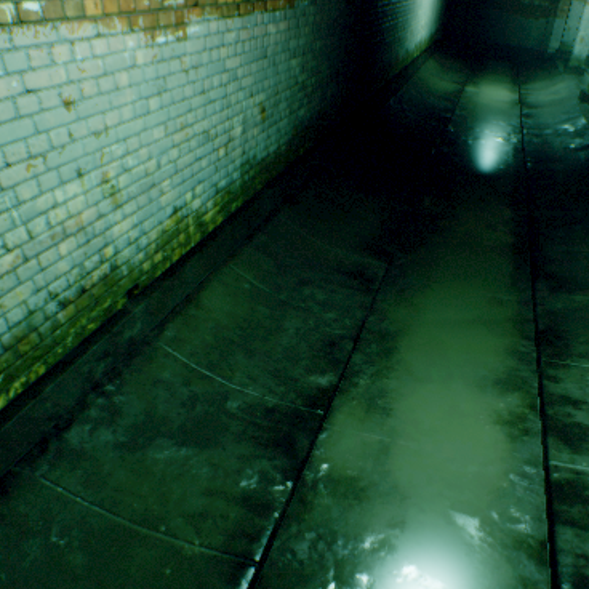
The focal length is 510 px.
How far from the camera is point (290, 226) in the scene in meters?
5.90

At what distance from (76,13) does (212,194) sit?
1.88 metres

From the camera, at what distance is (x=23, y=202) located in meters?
2.94

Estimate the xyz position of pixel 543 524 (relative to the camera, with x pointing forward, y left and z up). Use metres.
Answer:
(2.94, -1.61, -1.49)

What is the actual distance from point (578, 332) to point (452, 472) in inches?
88.6

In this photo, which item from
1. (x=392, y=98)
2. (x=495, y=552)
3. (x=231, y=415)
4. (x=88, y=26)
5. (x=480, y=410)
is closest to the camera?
(x=495, y=552)

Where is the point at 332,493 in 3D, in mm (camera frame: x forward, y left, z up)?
(3223, -249, -1318)

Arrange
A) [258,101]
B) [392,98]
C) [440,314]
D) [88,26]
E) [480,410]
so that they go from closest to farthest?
[88,26] < [480,410] < [440,314] < [258,101] < [392,98]

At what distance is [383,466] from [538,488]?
110 centimetres

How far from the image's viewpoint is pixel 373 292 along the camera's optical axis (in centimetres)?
523

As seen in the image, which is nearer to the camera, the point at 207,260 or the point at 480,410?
the point at 480,410

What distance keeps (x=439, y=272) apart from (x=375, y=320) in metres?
1.35

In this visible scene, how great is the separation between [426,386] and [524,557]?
5.36 ft

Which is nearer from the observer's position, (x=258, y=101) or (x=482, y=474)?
(x=482, y=474)

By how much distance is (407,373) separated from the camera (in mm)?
4286

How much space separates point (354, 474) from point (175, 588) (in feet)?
4.30

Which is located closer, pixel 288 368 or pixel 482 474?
pixel 482 474

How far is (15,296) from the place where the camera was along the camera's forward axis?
2.95 metres

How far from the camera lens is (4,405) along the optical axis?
2.97 meters

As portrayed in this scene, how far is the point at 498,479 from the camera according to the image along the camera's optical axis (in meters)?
3.27

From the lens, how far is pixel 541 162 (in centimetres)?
934

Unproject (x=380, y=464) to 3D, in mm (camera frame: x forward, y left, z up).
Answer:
(3418, -602, -1203)

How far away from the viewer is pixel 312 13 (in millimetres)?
6523
